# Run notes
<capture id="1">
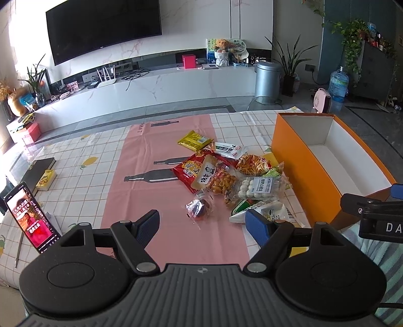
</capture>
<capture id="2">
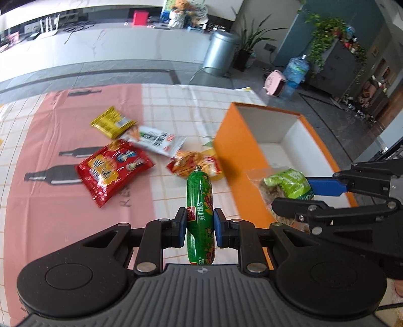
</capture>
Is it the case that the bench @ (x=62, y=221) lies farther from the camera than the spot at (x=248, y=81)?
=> no
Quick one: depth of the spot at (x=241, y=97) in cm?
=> 59 cm
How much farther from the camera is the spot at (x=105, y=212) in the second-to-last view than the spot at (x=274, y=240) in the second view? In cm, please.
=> 29 cm
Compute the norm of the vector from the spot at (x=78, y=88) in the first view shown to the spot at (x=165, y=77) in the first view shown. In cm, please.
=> 101 cm
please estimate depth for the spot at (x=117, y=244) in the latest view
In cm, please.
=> 7 cm
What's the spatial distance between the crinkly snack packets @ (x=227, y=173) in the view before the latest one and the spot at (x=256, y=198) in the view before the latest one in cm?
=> 9 cm
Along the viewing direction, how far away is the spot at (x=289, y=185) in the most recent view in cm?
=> 15 cm
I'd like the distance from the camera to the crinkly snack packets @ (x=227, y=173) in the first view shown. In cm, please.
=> 41 cm
